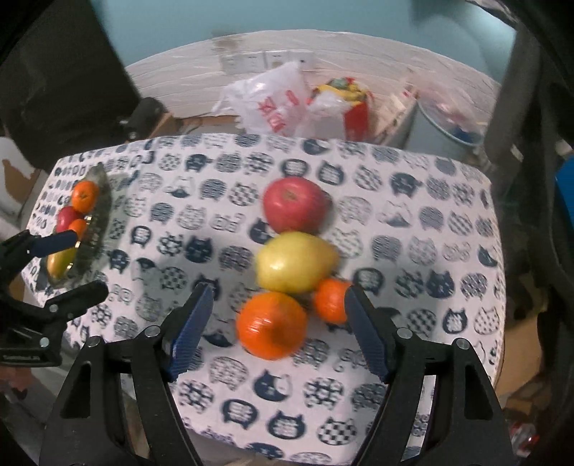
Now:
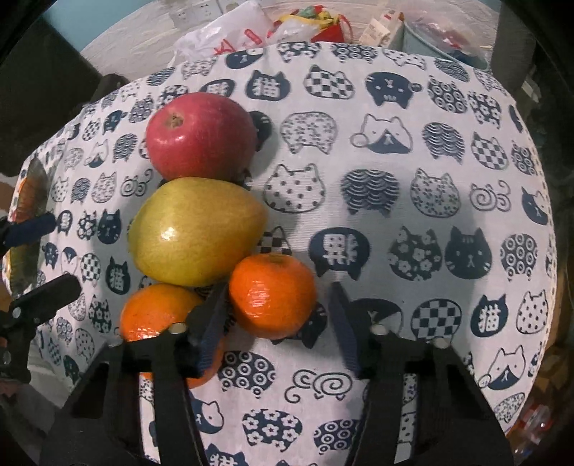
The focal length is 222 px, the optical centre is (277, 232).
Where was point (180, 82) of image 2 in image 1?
[265, 152]
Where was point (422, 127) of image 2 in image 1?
[419, 210]
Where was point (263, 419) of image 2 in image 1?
[319, 385]
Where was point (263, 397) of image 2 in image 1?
[319, 369]
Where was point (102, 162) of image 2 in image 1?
[187, 195]
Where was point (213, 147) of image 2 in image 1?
[312, 217]
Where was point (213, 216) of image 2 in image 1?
[318, 255]
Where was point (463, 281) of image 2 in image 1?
[436, 300]
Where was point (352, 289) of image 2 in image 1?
[374, 301]
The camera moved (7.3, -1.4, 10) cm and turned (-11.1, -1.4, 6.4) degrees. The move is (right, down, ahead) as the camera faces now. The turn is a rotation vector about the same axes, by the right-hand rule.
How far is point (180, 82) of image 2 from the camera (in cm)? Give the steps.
Same point in image 1: (265, 152)
Lens distortion: too large to triangulate
Depth ≈ 17.1 cm
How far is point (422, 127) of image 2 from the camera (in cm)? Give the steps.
Same point in image 1: (419, 210)
Lens distortion: too large to triangulate
Depth ≈ 13.0 cm
